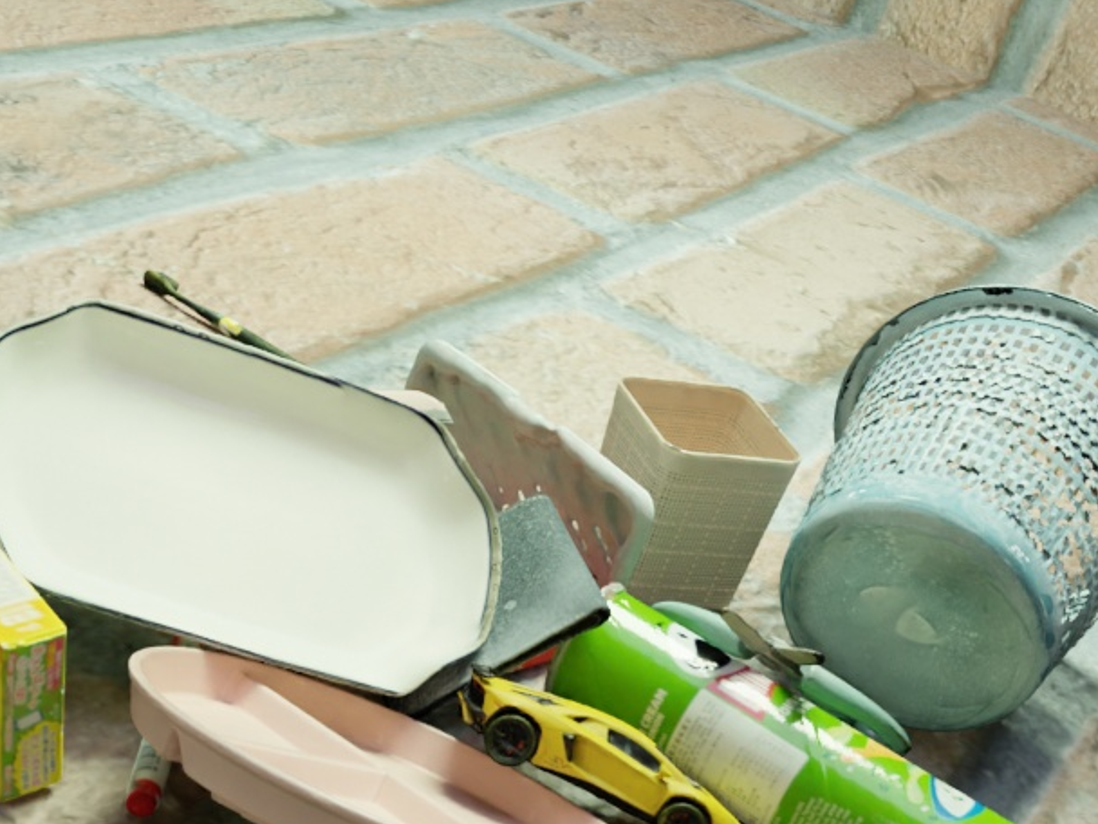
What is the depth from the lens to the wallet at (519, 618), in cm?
83.5
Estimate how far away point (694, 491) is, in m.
0.925
